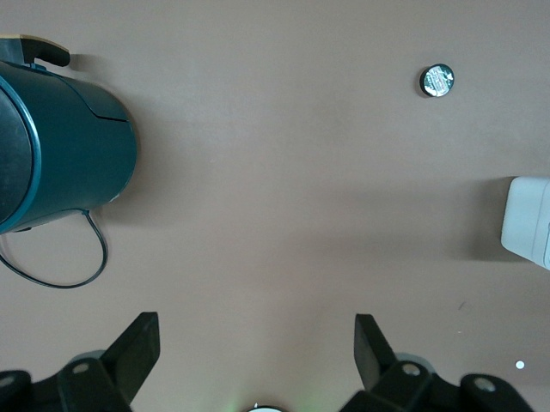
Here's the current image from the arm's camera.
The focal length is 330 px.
What is the true 3D distance from the big dark teal cylinder at (61, 154) to the dark green disc at (436, 81)? -> Looks like 58.7 centimetres.
What distance is the dark green disc at (436, 81) from the camera at? -> I'd estimate 57.3 centimetres.
farther from camera: the big dark teal cylinder at (61, 154) or pixel (473, 202)? -> Pixel (473, 202), it's more distant.
Which is the more faraway one, pixel (165, 168) or pixel (61, 148)? -> Pixel (165, 168) is the farther one.
Am I right that pixel (523, 191) is closer to the camera than pixel (8, 296), or not? True or false? -> True.
At what distance from the camera does pixel (61, 317) appear? -> Somewhere near 67.5 centimetres.
From the camera, how far is pixel (369, 222)? -> The depth is 63.5 centimetres.
